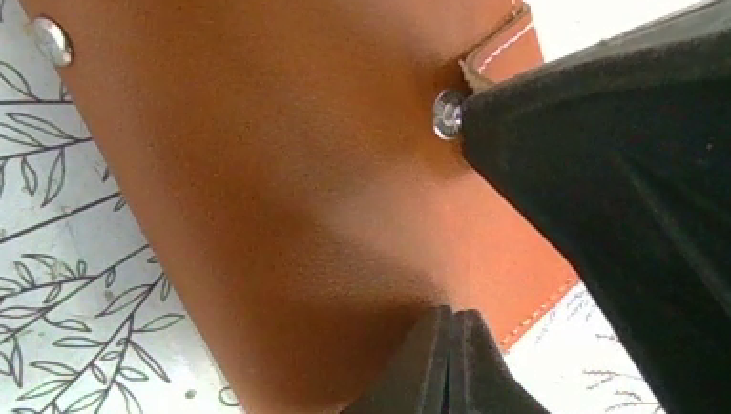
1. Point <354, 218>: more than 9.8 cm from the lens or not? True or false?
true
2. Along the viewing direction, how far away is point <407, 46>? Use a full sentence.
Looking through the camera, point <407, 46> is about 13 cm away.
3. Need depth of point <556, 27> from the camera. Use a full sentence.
The estimated depth of point <556, 27> from the camera is 18 cm.
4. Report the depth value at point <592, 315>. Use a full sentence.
The estimated depth of point <592, 315> from the camera is 20 cm.
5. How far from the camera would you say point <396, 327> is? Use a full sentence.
From the lens, point <396, 327> is about 14 cm away.
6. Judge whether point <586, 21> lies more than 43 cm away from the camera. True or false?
false
